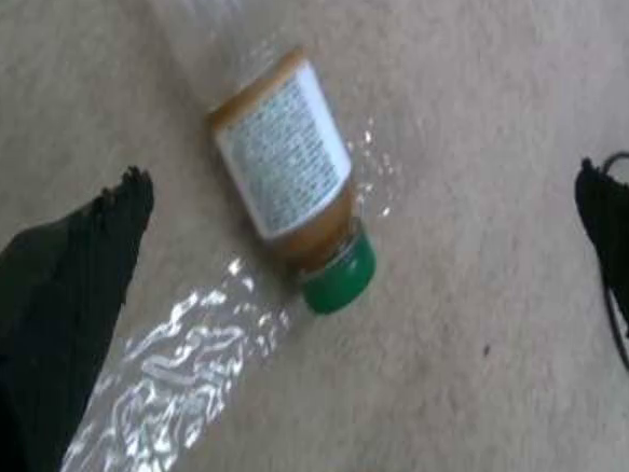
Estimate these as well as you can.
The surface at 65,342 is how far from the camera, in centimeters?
~8.6 centimeters

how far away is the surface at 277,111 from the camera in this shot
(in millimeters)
~235 millimeters

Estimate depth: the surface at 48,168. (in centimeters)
~21.4 centimeters

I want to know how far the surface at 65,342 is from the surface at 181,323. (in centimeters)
~16.4 centimeters

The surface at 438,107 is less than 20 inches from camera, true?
yep

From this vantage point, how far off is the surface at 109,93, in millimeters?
~233 millimeters

